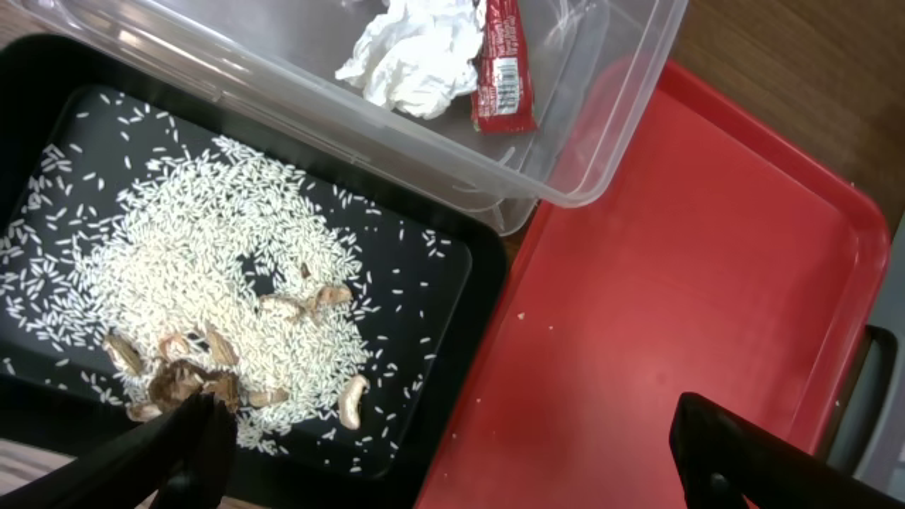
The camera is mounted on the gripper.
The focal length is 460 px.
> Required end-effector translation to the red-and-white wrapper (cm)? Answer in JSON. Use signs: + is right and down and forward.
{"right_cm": 3.1, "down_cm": -3.8, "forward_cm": 22.4}
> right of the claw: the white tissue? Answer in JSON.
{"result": false}
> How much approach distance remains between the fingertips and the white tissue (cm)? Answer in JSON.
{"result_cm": 21.1}
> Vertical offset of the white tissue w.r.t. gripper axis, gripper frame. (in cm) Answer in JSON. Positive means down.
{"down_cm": -5.3}
